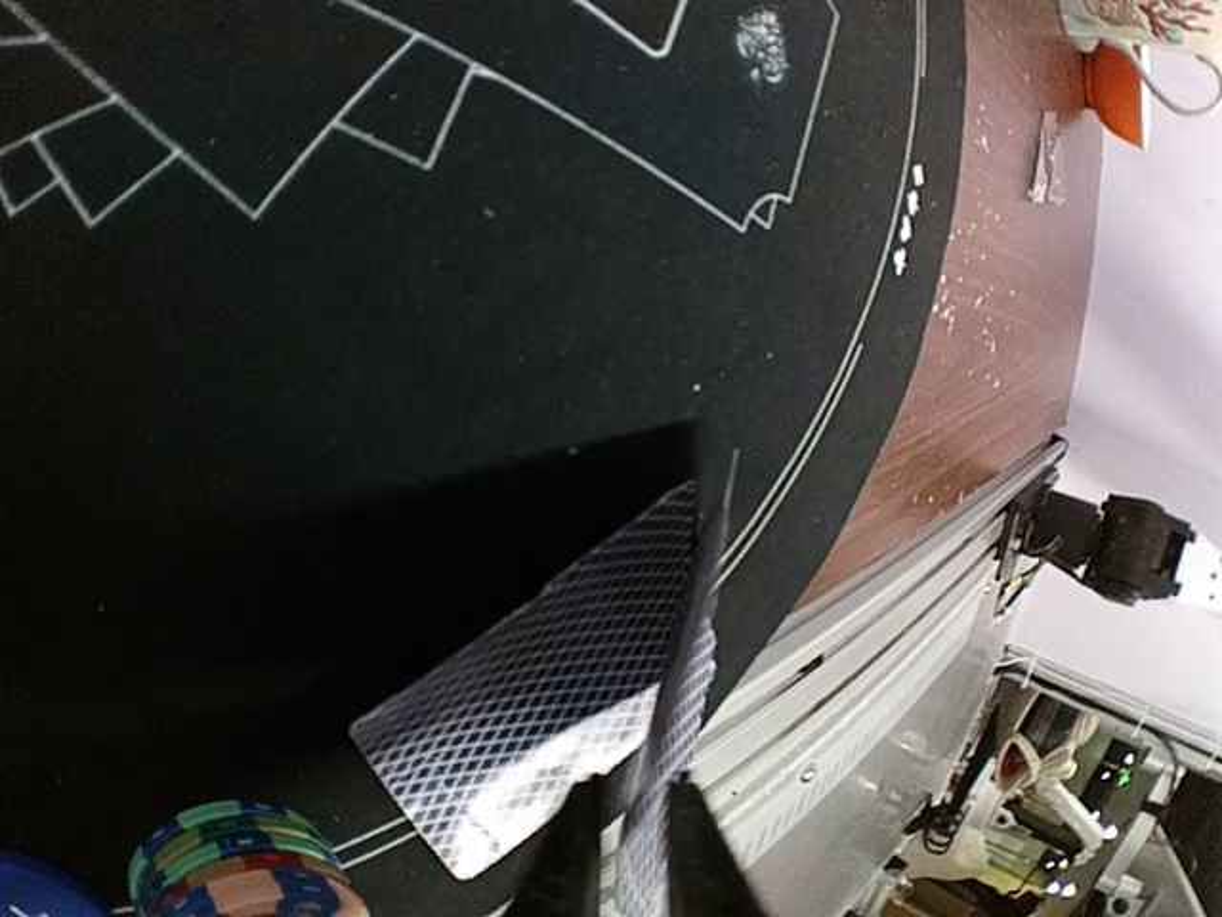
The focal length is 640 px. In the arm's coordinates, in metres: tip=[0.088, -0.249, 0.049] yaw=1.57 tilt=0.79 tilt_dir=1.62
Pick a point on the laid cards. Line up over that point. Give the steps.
Laid cards: pixel (526, 728)
Spot straight below the gripper: (527, 719)
Gap right in the image ≈ -0.001 m
Gap up in the image ≈ -0.003 m
Image right, in the arm's axes = (cos(yaw), sin(yaw)) = (cos(1.57), sin(1.57)) = (0.001, 1.000)
Image up, in the arm's axes = (-sin(yaw), cos(yaw)) = (-1.000, 0.001)
Move = gap right × image right + gap up × image up = -0.001 × (0.001, 1.000) + (-0.003) × (-1.000, 0.001) = (0.003, -0.001) m
Goal = tip + move = (0.088, -0.249) + (0.003, -0.001) = (0.091, -0.250) m
Distance to move = √(0.003² + (-0.001)²) = 0.003 m
Lined up before the move (within 0.02 m)? 0.003 < 0.02, so yes
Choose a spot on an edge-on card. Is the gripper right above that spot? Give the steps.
Edge-on card: pixel (692, 639)
Spot straight below the gripper: (527, 719)
Gap right in the image ≈ 0.028 m
Gap up in the image ≈ 0.011 m
Image right, in the arm's axes = (cos(yaw), sin(yaw)) = (cos(1.57), sin(1.57)) = (0.001, 1.000)
Image up, in the arm's axes = (-sin(yaw), cos(yaw)) = (-1.000, 0.001)
Move = gap right × image right + gap up × image up = 0.028 × (0.001, 1.000) + 0.011 × (-1.000, 0.001) = (-0.011, 0.028) m
Goal = tip + move = (0.088, -0.249) + (-0.011, 0.028) = (0.077, -0.221) m
Distance to move = √((-0.011)² + 0.028²) = 0.030 m
Lined up (within 0.02 m)? 0.030 ≥ 0.02, so no
